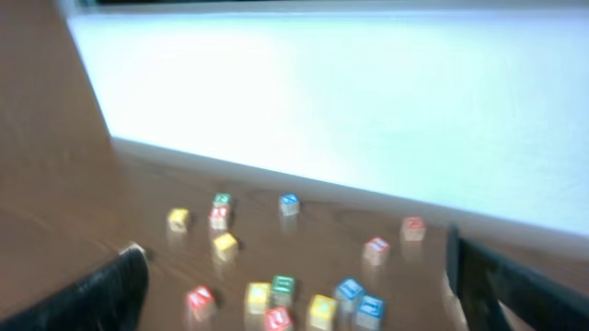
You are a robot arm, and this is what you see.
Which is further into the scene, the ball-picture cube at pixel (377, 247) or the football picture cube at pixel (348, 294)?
ball-picture cube
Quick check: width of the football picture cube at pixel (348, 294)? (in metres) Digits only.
0.034
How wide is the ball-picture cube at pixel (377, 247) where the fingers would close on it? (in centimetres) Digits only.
4.5
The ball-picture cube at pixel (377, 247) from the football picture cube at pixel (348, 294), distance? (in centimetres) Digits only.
10.3
